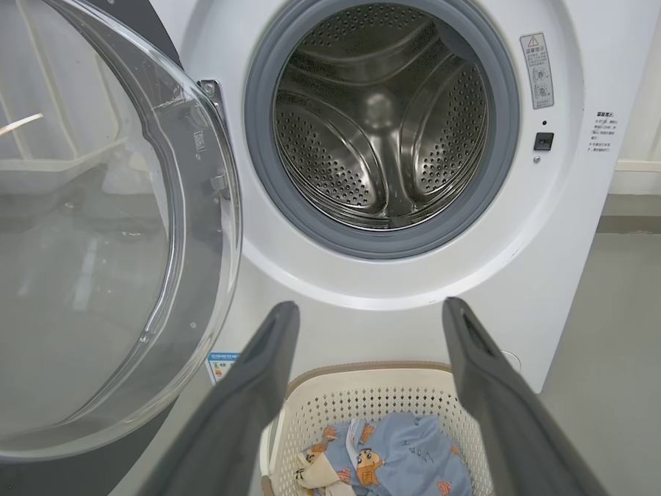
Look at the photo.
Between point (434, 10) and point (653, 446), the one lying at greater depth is point (653, 446).
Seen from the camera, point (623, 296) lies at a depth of 83 centimetres.
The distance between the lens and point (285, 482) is 46 centimetres.
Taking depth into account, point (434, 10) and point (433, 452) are 52 centimetres apart.
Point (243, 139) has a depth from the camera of 44 centimetres.
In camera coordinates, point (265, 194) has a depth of 47 centimetres.
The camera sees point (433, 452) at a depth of 47 centimetres.
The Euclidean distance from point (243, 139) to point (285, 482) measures 42 centimetres.
